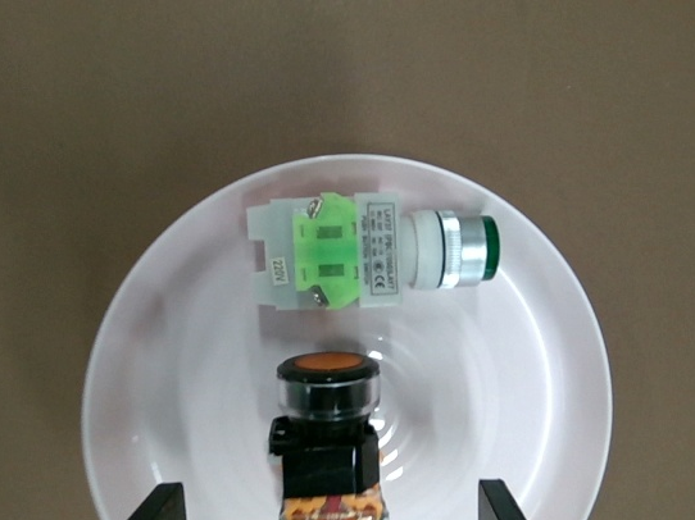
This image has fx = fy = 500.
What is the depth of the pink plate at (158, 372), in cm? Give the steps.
Physical size ≈ 18.3 cm
Edges: (85, 384), (611, 384)
Size in the image = 611 - 85 = 526 px
Distance = focal length · physical size / size in the image = 500 · 18.3 / 526 = 17.4 cm
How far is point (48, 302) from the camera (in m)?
0.173
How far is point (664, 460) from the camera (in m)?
0.204
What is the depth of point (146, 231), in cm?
17.6
